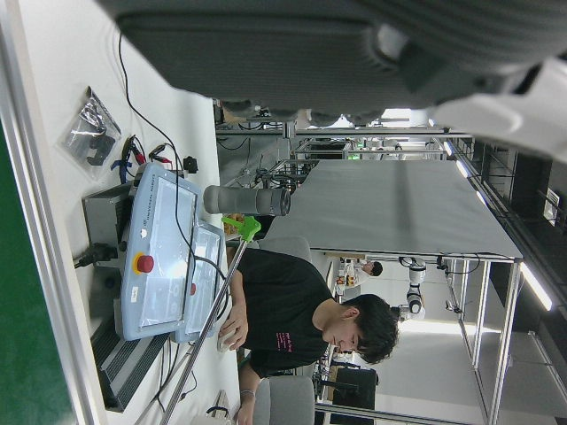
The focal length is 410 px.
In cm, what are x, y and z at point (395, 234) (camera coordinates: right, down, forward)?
(53.9, 11.4, 199.7)

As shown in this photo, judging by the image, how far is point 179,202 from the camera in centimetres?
81.3

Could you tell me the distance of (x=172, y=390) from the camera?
960mm

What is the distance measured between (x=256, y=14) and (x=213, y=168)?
1120 mm

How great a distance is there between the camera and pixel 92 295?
26.51 inches

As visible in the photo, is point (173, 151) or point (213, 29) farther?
point (173, 151)

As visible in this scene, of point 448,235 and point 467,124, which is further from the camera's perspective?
point 448,235

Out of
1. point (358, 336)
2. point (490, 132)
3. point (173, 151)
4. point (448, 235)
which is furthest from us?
point (448, 235)

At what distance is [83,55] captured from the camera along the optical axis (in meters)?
0.65

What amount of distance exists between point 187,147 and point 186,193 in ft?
0.68

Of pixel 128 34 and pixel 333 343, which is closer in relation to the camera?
pixel 128 34

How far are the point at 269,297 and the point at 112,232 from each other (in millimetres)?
770

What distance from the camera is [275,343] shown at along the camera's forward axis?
53.26 inches

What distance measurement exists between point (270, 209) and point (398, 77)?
40.12 inches

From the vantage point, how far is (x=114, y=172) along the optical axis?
733mm

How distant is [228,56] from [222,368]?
1287 mm

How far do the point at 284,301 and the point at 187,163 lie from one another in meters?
0.60

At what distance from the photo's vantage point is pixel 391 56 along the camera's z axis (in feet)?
0.26

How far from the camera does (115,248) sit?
66.1cm

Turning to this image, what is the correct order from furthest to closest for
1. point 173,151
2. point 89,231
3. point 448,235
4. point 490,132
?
point 448,235, point 173,151, point 89,231, point 490,132

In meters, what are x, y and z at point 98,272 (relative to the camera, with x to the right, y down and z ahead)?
(-0.311, 0.103, 0.685)

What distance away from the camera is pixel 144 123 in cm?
82.3

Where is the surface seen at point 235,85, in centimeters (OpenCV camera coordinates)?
(-1.1, -2.8, 9.0)
